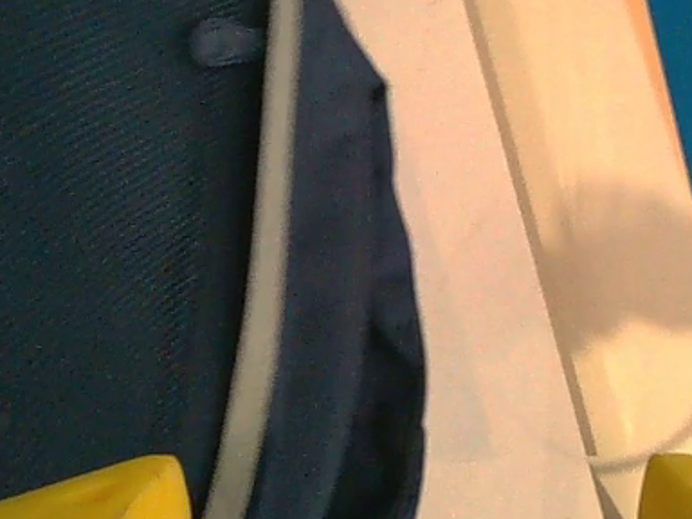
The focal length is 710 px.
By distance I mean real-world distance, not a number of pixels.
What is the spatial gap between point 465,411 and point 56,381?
33.1 cm

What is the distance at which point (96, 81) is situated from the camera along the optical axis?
18.6 cm

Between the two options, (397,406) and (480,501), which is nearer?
(397,406)

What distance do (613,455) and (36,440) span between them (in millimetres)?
617

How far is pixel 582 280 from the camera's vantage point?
633 mm

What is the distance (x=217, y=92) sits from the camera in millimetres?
214

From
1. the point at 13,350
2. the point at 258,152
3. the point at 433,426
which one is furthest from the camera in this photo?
the point at 433,426

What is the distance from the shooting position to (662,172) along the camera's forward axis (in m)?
0.57

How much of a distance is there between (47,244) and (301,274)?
76mm

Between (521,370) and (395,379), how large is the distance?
28.6 cm

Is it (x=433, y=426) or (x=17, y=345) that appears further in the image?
(x=433, y=426)

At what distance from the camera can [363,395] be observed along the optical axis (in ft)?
0.88

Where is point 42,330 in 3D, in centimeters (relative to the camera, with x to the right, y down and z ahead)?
(-6.9, 1.6, 16.8)

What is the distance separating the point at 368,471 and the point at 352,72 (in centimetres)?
14.7

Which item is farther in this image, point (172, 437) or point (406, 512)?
point (406, 512)

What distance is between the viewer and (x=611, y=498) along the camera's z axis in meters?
0.67

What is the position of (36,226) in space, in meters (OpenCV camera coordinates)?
(-0.072, -0.008, 0.170)

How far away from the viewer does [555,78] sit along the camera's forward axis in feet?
1.94

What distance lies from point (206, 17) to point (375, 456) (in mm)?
165

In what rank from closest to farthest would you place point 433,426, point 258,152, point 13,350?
point 13,350
point 258,152
point 433,426

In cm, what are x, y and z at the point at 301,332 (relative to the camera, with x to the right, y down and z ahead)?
(-1.3, 2.2, 22.0)

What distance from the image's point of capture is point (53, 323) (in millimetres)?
171

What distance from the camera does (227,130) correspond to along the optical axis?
0.21m
